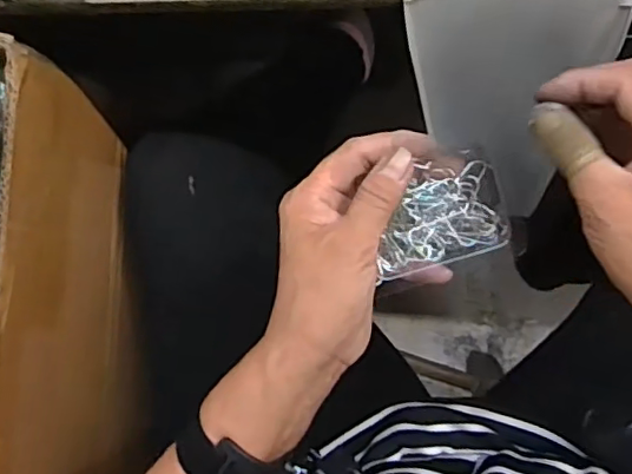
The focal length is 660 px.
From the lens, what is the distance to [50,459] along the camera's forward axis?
17.85 inches

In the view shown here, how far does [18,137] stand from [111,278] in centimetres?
17.1

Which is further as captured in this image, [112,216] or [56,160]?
[112,216]

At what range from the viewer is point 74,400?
1.592 ft

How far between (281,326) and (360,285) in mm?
45

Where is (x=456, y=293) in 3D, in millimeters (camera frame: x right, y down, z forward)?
(235, 94, 1105)

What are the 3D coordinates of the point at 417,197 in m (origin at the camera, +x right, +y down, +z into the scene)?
(0.054, -0.021, 0.351)

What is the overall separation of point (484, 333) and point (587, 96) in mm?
823

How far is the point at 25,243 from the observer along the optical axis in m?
0.420

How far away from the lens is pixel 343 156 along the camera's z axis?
344 millimetres

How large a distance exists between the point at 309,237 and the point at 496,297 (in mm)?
838

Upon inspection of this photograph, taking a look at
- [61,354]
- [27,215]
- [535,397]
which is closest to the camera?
[27,215]

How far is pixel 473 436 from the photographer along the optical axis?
431 mm

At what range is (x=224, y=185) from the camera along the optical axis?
549 mm

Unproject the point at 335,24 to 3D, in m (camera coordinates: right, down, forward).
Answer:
(0.020, -0.222, 0.690)

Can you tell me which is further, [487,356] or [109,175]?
[487,356]

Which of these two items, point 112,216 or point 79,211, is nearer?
point 79,211

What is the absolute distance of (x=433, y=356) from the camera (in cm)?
108.9

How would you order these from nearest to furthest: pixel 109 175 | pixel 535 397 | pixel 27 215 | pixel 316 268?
pixel 316 268 < pixel 27 215 < pixel 109 175 < pixel 535 397

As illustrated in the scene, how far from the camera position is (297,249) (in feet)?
1.078

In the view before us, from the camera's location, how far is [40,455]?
0.444m

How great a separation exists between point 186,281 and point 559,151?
0.326 m

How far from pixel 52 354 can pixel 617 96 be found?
385mm
